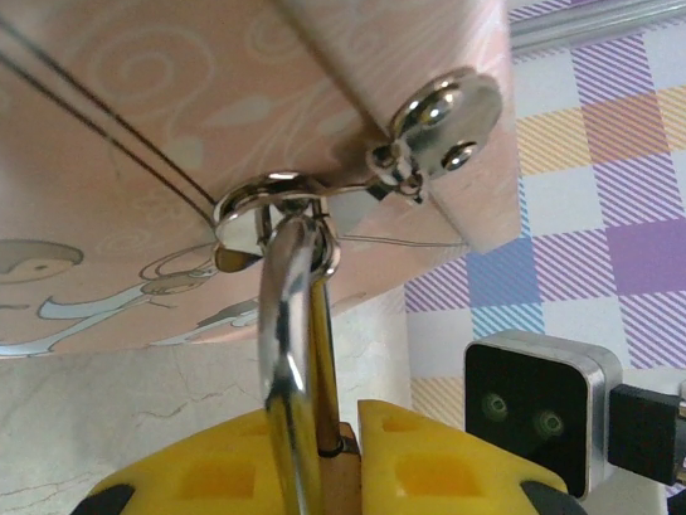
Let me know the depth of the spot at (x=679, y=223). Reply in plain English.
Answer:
Maybe 61.6 centimetres.
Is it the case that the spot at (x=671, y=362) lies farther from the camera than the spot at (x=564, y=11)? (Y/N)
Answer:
N.
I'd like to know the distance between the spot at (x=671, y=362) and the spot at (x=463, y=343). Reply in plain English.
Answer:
The distance is about 23.3 centimetres.
